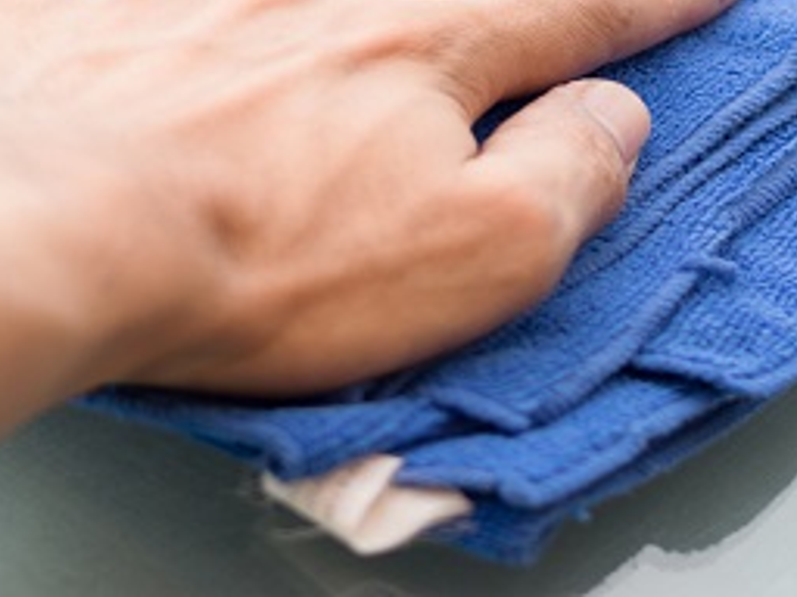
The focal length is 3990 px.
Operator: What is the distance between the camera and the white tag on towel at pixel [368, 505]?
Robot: 64.6 cm
